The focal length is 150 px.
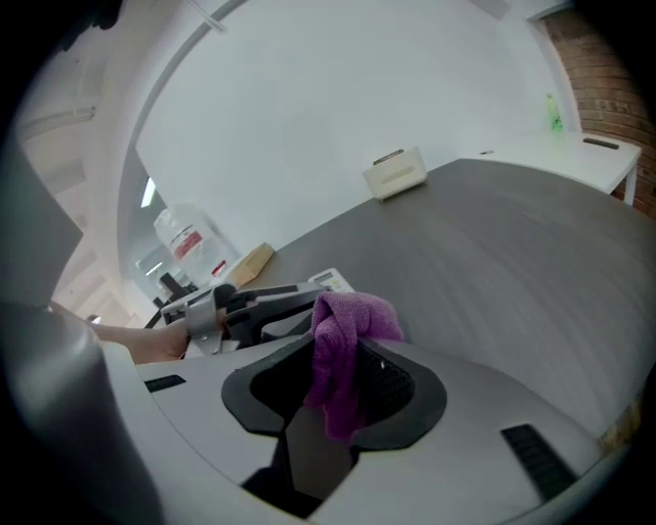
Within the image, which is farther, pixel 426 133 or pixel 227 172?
pixel 227 172

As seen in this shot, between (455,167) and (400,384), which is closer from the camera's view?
(400,384)

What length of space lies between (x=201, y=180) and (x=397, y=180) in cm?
92.2

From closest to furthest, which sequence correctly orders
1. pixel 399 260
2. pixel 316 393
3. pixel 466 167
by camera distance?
pixel 316 393, pixel 399 260, pixel 466 167

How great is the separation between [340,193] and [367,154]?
19.6cm

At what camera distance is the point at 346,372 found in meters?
0.090

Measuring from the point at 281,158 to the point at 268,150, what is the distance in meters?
0.071

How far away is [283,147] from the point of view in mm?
543

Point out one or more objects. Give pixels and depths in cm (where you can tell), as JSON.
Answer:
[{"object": "clear bottle", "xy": [188, 241]}, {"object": "white box", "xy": [396, 171], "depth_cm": 44.3}, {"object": "purple cloth", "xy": [344, 355], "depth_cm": 9.2}]

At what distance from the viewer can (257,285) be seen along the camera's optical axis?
0.547 meters

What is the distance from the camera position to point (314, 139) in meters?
0.526

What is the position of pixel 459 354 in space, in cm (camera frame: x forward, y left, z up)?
(10.5, -11.6, -8.8)

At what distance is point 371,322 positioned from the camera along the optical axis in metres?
0.107

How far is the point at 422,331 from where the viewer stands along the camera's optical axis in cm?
14.5

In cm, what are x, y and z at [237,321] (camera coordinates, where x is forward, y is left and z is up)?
(12.5, 9.0, -5.9)

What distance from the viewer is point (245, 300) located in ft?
0.451

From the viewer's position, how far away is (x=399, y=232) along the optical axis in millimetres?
323

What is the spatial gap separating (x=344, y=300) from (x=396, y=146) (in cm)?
68.0
